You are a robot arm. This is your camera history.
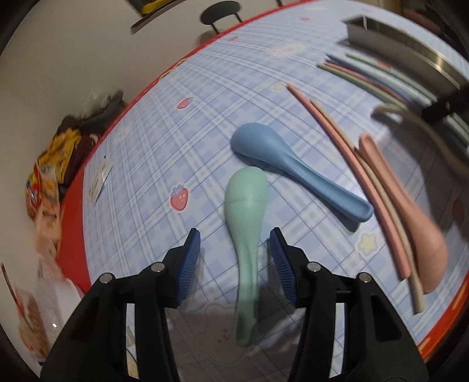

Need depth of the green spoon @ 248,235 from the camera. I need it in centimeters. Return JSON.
{"estimate_cm": 13.0}

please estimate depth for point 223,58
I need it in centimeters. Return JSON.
{"estimate_cm": 27.2}

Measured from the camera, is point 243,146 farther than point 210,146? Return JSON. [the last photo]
{"estimate": false}

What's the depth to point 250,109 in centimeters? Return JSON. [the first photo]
{"estimate_cm": 19.2}

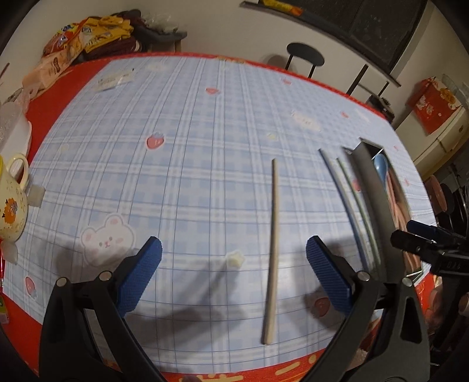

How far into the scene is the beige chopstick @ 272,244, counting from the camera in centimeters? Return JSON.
{"estimate_cm": 18.4}

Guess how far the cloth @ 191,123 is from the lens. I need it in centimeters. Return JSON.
{"estimate_cm": 24.7}

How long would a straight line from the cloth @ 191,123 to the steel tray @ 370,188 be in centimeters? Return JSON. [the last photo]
{"estimate_cm": 32.1}

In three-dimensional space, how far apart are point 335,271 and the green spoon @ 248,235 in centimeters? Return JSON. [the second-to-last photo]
{"estimate_cm": 7.2}

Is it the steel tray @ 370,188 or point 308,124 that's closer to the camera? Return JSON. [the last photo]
{"estimate": "steel tray @ 370,188"}

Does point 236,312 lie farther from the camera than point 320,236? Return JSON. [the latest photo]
{"estimate": false}

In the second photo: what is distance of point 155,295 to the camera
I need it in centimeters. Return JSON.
{"estimate_cm": 13.4}

